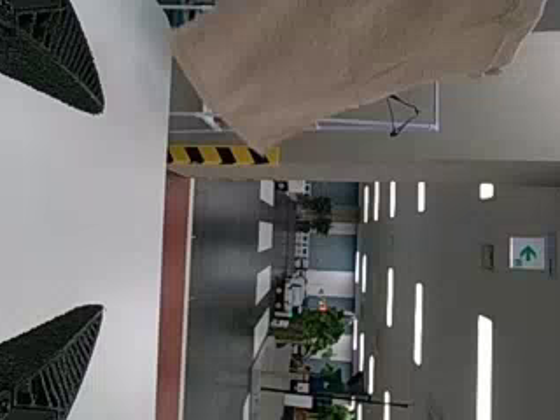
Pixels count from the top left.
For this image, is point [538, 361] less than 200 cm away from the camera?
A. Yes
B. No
B.
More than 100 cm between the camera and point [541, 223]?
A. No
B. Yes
B.
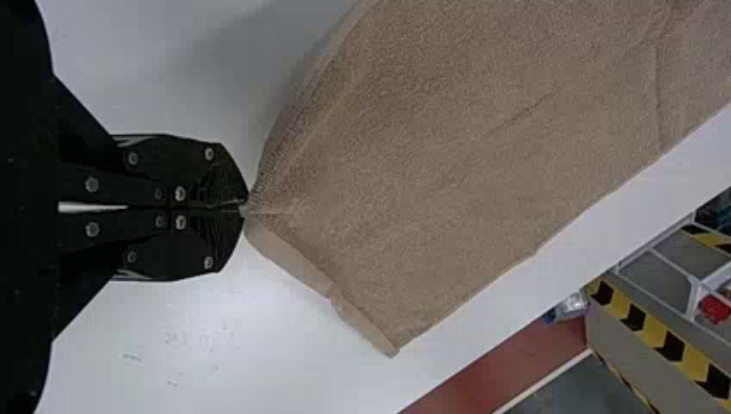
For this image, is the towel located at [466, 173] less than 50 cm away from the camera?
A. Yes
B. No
A.
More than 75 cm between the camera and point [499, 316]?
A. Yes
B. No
B.
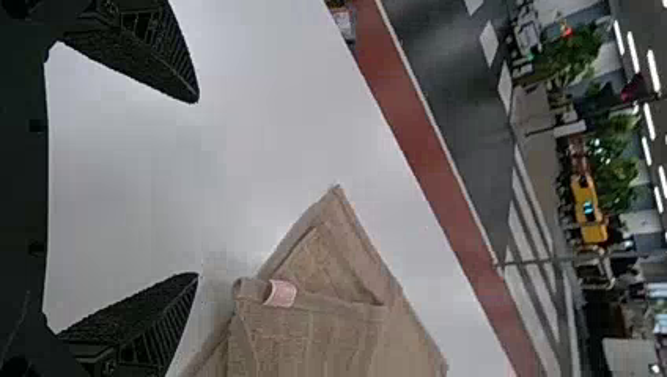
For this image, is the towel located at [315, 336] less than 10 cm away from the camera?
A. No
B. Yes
A.
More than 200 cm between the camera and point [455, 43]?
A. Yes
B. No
A.
